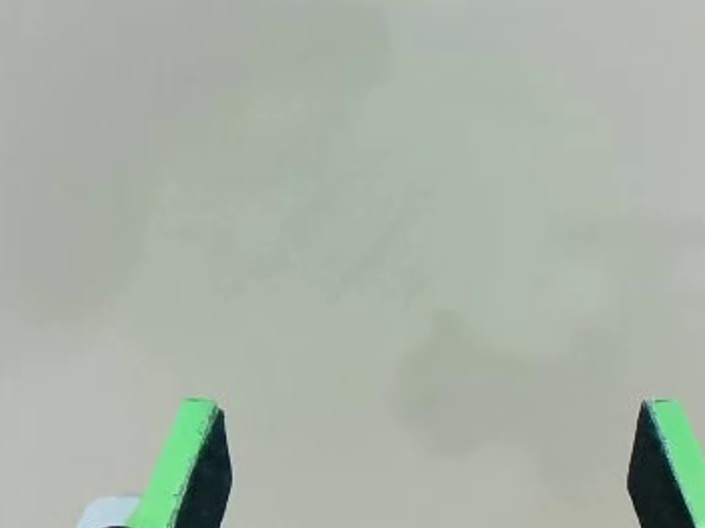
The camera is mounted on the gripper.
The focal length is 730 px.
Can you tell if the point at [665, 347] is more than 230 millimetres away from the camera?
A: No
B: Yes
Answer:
B
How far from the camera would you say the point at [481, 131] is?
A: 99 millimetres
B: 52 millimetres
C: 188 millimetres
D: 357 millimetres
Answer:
D
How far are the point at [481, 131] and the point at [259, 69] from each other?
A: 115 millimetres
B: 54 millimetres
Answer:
A
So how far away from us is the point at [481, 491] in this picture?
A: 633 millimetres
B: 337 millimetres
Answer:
B
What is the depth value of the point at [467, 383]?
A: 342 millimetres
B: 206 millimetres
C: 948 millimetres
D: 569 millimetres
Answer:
A
